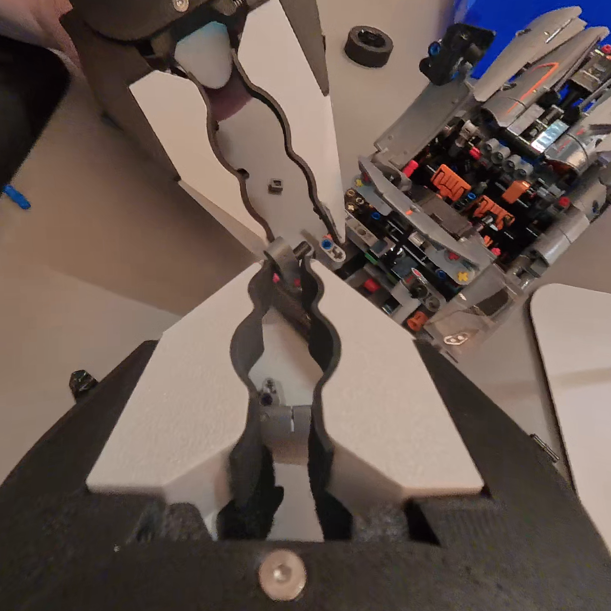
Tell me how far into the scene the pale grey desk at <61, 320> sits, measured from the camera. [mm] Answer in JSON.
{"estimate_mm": 190}
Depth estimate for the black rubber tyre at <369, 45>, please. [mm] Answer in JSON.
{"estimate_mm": 374}
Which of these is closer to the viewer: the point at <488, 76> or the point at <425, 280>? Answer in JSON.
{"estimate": "point at <425, 280>"}
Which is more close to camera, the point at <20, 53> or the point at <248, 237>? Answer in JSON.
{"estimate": "point at <248, 237>"}
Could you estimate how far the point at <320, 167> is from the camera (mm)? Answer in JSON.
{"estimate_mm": 173}
